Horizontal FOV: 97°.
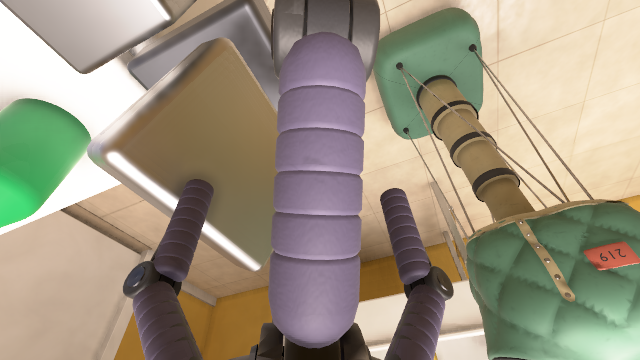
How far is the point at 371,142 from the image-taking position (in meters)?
1.742

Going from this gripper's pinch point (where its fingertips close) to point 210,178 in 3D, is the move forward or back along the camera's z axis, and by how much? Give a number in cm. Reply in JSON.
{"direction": "forward", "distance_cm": 3.4}

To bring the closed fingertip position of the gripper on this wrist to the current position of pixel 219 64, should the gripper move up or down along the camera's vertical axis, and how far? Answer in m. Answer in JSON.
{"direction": "up", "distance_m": 0.051}

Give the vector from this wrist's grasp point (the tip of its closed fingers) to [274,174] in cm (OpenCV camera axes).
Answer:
(-2.5, 1.1, 7.6)

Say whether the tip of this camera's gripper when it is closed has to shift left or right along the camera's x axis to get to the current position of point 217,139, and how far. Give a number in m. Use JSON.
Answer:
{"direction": "left", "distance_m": 0.052}

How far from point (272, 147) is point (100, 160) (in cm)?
9.9

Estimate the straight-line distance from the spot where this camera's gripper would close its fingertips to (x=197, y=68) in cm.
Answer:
7.8

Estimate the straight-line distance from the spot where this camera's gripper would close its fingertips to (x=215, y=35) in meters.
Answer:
0.179

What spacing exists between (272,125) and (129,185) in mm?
94

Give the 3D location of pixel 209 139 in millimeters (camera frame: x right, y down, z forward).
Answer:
(-62, -23, 162)

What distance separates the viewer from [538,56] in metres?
1.400

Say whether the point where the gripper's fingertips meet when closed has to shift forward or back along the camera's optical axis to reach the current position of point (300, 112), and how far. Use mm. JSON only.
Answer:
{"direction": "back", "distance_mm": 90}

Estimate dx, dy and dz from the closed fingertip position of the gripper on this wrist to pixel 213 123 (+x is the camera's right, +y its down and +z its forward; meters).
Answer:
(-0.053, -0.017, 0.033)

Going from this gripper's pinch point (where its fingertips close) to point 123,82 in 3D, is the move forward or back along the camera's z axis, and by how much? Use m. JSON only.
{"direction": "forward", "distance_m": 0.158}

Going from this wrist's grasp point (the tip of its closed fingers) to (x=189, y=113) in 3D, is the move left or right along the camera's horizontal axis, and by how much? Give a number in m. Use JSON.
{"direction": "left", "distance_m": 0.061}

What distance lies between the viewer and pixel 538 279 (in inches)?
21.34

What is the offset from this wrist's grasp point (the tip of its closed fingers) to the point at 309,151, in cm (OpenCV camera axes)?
(0.6, 1.1, -9.1)

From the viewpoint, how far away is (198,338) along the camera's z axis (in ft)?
9.500

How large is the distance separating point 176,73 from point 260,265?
0.132 meters

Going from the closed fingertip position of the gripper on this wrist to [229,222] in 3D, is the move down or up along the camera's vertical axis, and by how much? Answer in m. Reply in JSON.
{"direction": "down", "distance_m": 0.041}
